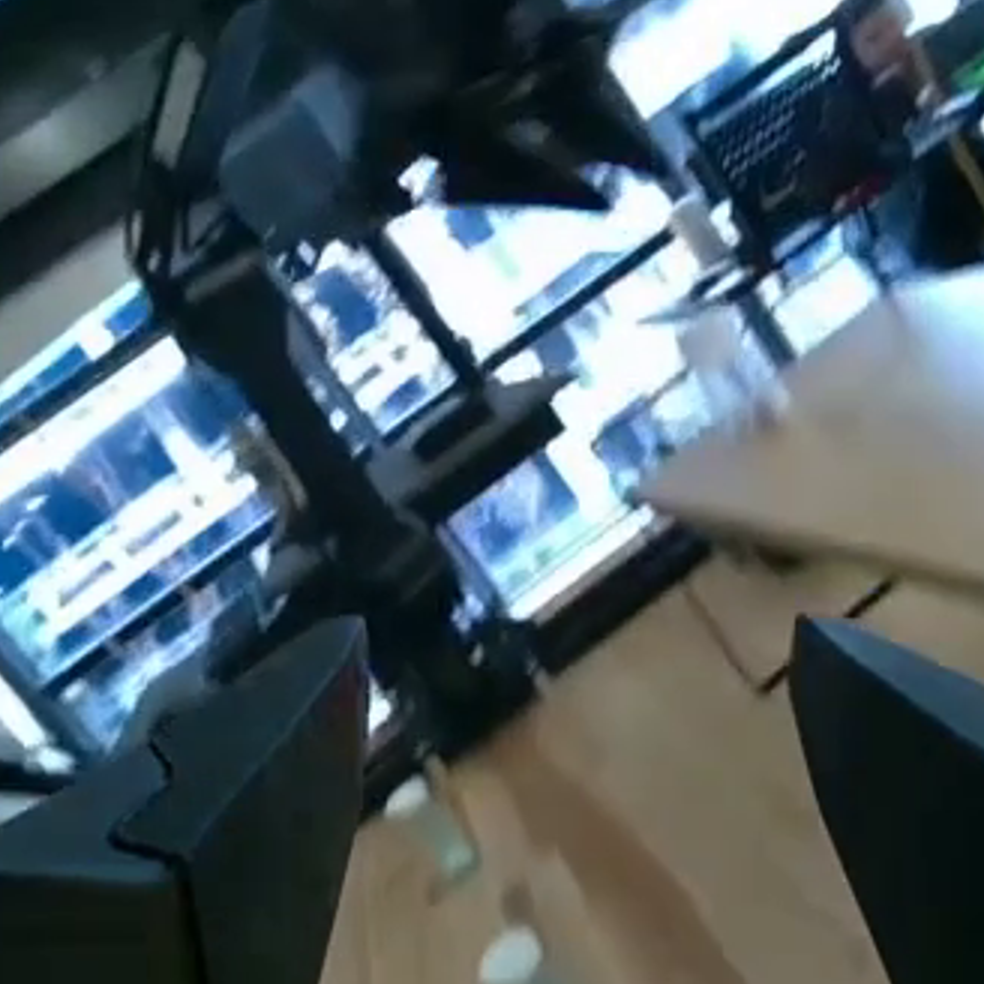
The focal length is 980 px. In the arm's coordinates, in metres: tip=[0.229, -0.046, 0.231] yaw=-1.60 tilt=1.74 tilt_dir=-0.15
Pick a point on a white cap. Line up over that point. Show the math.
White cap: at (514, 961)
Where the gripper would land: below the picture
Gap right in the picture ≈ -0.124 m
Gap up in the picture ≈ 0.250 m
Picture right, in the arm's axes = (cos(yaw), sin(yaw)) = (cos(-1.60), sin(-1.60)) = (-0.029, -1.000)
Picture up, in the arm's axes = (-sin(yaw), cos(yaw)) = (1.000, -0.029)
Move = gap right × picture right + gap up × picture up = -0.124 × (-0.029, -1.000) + 0.250 × (1.000, -0.029) = (0.254, 0.117) m
Goal = tip + move = (0.229, -0.046) + (0.254, 0.117) = (0.483, 0.071) m
Length of the move = √(0.254² + 0.117²) = 0.280 m
Lined up before the move (within 0.02 m)? 0.280 ≥ 0.02, so no
